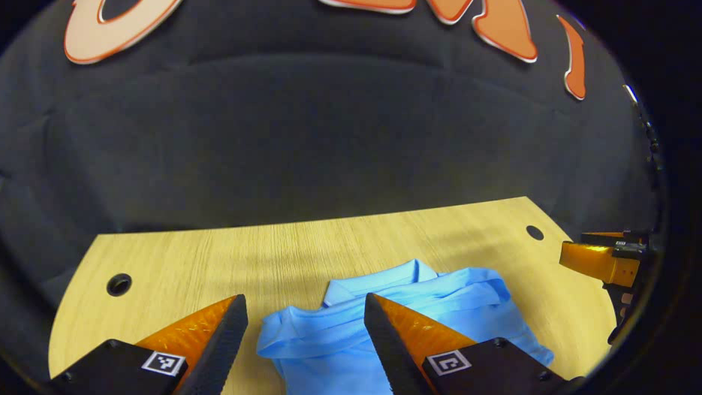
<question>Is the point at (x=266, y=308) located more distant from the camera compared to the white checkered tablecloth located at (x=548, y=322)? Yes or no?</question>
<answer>white checkered tablecloth not visible</answer>
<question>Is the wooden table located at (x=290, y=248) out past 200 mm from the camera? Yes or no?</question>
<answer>yes</answer>
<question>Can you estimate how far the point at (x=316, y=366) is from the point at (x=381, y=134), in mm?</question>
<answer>349 mm</answer>
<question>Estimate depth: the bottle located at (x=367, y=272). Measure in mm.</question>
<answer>not in this picture</answer>
